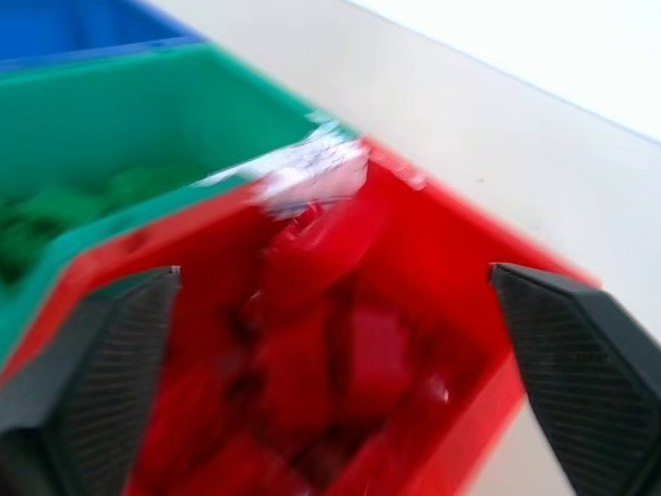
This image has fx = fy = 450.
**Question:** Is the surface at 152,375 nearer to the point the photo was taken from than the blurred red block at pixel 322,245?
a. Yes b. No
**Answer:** a

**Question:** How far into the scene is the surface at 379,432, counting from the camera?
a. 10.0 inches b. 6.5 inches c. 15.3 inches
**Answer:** b

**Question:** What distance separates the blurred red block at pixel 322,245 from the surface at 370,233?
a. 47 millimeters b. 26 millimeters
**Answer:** b

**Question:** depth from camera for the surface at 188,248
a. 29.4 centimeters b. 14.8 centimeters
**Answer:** b

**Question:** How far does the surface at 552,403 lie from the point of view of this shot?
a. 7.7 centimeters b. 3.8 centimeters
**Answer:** a

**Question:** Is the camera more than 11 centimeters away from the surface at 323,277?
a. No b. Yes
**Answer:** b

